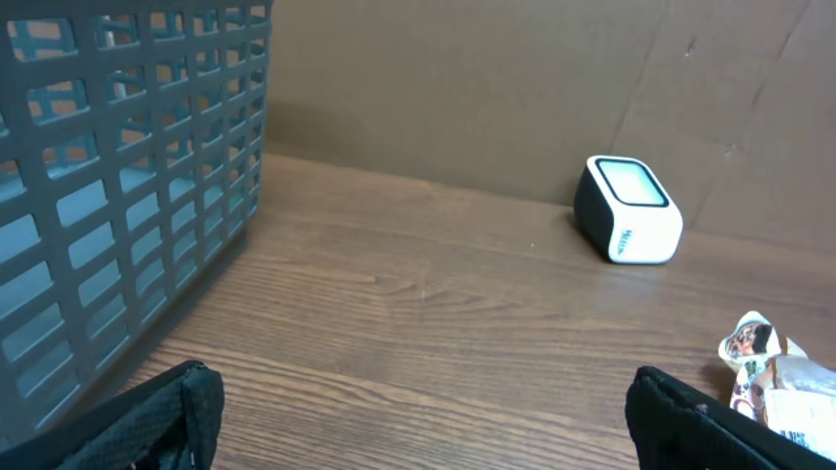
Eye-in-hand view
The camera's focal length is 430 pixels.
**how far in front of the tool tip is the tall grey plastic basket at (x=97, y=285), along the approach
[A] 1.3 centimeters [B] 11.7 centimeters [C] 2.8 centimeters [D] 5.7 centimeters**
B

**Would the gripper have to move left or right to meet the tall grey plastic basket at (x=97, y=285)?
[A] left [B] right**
A

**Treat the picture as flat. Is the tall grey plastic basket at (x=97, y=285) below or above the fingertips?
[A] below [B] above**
B

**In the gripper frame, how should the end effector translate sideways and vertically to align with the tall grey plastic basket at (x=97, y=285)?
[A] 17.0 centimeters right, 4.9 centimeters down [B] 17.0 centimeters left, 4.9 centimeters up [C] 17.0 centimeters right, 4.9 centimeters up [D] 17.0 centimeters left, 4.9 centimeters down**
D

